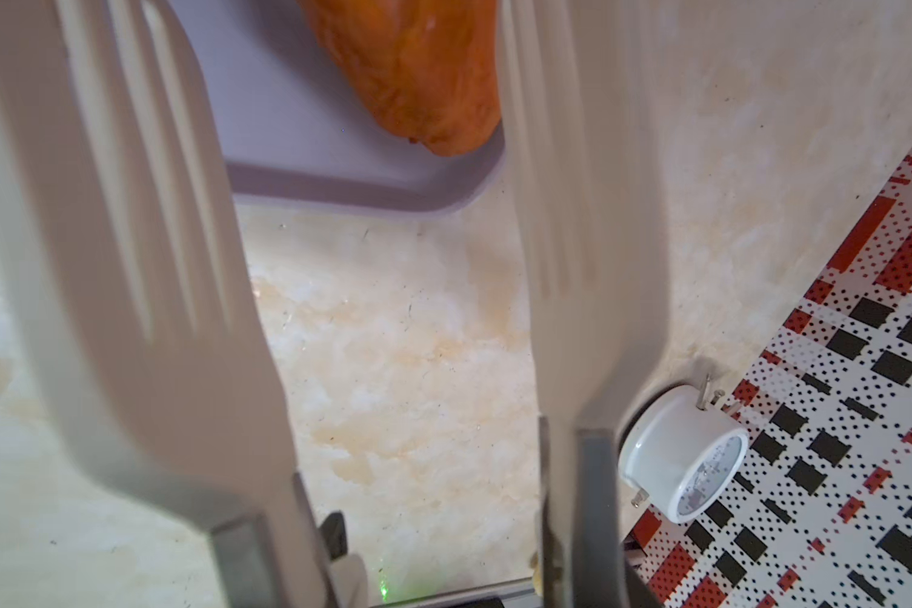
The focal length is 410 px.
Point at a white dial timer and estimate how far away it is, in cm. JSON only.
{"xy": [683, 461], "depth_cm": 26.8}
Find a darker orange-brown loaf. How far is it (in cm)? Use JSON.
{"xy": [411, 45], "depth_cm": 8.8}
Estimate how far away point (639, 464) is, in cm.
29.1
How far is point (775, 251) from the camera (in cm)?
28.3
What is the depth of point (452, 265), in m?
0.172
